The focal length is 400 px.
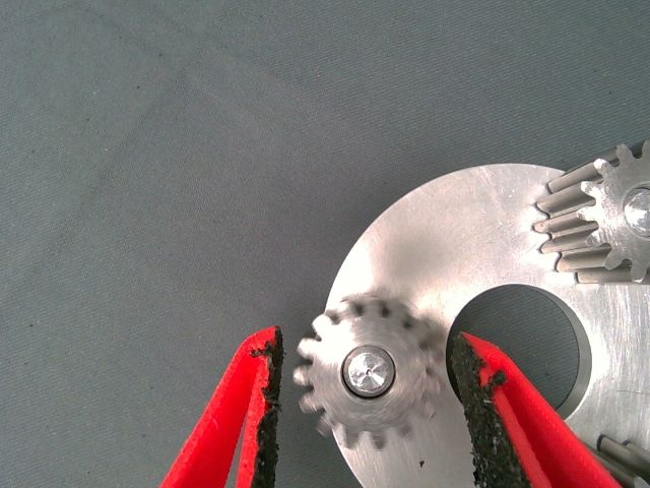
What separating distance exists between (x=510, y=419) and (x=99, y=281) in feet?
0.462

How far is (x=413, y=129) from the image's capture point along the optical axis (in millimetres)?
150

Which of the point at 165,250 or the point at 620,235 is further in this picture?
the point at 165,250

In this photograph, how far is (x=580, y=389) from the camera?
13.5 cm

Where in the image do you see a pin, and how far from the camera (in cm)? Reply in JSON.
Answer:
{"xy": [367, 370], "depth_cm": 10.8}

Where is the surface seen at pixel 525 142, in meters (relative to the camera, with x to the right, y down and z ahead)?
(0.073, -0.040, 0.149)

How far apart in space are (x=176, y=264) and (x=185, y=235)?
0.011 metres

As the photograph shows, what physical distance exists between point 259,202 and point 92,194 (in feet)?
0.209

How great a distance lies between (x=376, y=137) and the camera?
0.490ft

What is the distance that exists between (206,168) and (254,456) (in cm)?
11.2

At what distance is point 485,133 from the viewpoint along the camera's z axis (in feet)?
0.490

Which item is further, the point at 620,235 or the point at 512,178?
the point at 512,178

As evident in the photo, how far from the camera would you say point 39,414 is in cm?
14.0

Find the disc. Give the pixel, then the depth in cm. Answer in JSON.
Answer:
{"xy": [458, 245], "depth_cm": 13.7}

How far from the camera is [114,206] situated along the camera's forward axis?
14.8 cm

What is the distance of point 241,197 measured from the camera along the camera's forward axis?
0.484 ft

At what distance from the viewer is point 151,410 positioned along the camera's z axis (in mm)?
140

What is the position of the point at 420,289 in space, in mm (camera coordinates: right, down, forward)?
(31, 14, 136)
